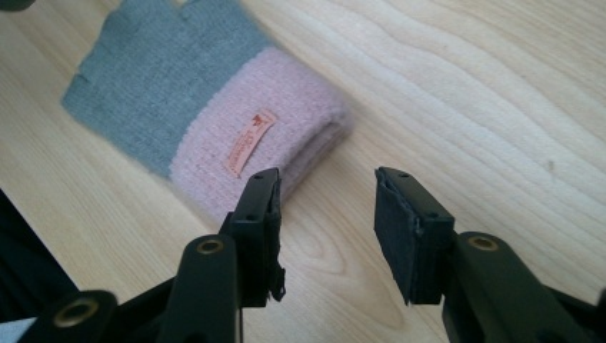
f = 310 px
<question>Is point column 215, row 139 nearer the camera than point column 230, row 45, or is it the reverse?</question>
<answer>Point column 215, row 139.</answer>
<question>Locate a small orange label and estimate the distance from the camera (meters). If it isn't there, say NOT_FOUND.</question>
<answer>column 250, row 140, 0.15 metres</answer>
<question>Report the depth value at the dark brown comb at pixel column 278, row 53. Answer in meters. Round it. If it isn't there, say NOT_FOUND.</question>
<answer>NOT_FOUND</answer>
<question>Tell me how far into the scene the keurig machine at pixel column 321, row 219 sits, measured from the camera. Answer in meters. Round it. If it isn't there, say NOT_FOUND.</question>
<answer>NOT_FOUND</answer>
